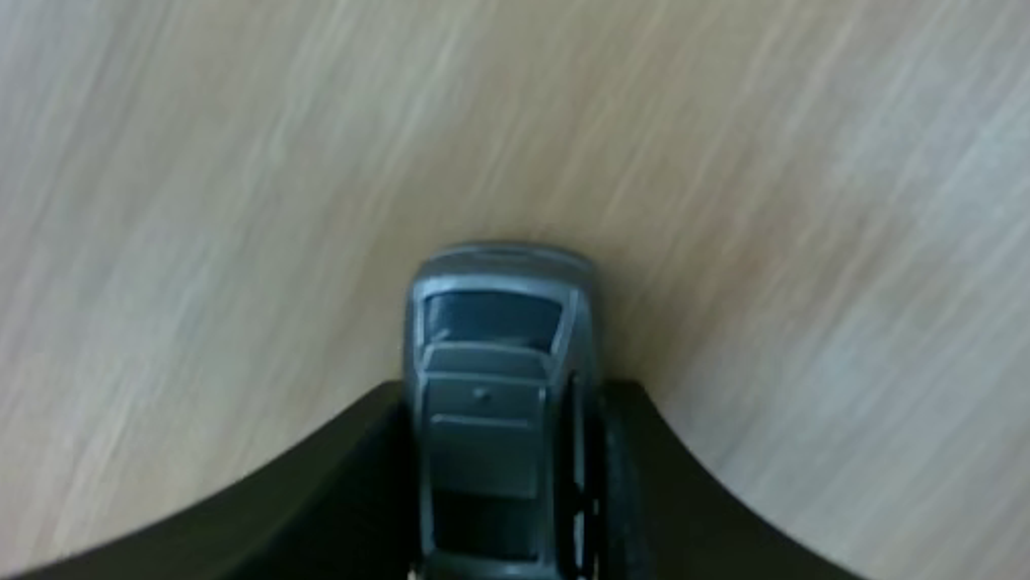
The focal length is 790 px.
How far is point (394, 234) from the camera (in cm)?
11.8
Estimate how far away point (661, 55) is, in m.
0.108
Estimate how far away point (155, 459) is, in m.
0.131
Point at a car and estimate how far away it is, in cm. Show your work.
Location: (503, 331)
Edges: (418, 459), (593, 459)
Size in the image = 593 - 418 = 175 px
Real size ≈ 2.3 cm
Distance = focal length * real size / size in the image = 790 * 2.3 / 175 = 10.4 cm
